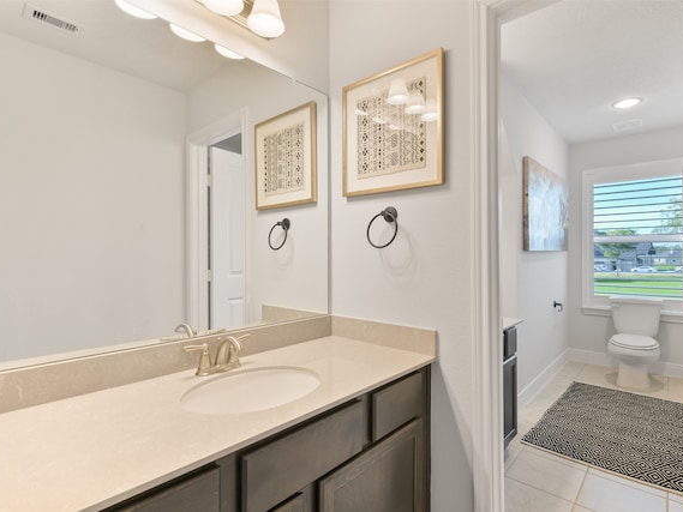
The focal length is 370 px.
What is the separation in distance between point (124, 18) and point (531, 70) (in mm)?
2390

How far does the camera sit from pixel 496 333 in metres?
1.25

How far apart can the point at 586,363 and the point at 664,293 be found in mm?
1019

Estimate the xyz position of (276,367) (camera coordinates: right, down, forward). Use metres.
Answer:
(-0.22, 0.39, 1.27)

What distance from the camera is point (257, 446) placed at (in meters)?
0.81

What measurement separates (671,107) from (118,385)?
4.15 m

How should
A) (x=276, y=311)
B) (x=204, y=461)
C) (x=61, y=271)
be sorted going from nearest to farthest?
1. (x=204, y=461)
2. (x=61, y=271)
3. (x=276, y=311)

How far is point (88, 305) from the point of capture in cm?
112

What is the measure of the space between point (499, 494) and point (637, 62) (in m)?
2.67

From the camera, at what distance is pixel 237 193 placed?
154 centimetres

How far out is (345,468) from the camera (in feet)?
3.27

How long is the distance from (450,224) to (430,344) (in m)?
0.45

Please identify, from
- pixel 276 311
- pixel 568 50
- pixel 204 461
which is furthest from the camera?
pixel 568 50

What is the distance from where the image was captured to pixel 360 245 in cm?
160

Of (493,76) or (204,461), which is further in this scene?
(493,76)

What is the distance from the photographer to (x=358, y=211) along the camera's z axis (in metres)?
1.60

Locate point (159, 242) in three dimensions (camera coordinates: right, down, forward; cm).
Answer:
(-63, -5, 129)

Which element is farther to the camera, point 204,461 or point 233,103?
point 233,103

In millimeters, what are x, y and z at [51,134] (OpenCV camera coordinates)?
(-809, -338, 1049)

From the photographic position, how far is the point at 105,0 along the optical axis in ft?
3.70

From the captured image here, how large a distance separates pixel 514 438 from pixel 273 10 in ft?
8.65

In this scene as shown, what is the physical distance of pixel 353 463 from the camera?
1.03 metres

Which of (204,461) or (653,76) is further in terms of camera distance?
(653,76)
